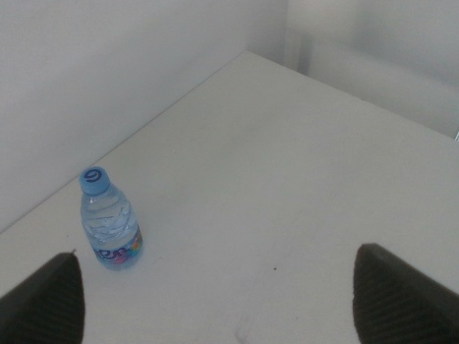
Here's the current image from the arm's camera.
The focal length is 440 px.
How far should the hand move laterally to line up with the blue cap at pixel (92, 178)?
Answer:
Should be 12.6 centimetres to the left.
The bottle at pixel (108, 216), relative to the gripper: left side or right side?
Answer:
Left, I think.
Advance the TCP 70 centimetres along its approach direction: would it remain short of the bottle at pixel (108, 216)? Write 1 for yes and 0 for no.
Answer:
0
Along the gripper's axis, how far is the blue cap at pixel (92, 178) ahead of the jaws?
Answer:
About 35.6 centimetres along the axis.
